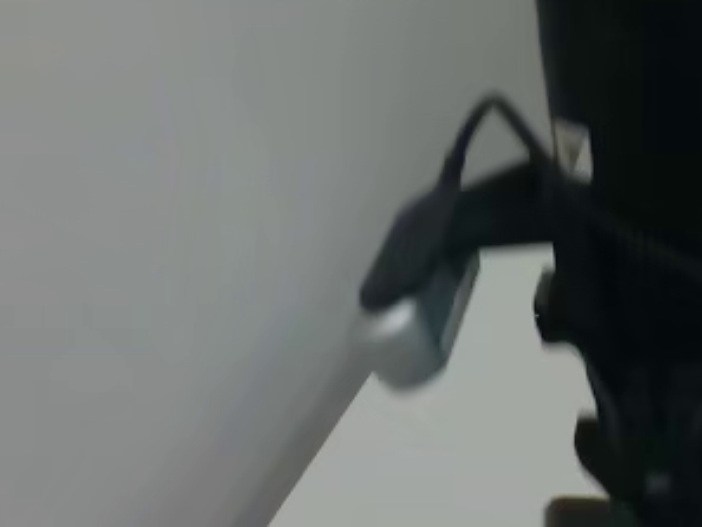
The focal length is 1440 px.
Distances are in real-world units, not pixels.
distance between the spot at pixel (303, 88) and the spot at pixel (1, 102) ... 0.220 m
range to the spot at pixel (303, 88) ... 0.844 m
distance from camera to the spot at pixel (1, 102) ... 0.668 m
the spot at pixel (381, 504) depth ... 0.754 m
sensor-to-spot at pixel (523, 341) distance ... 0.808 m
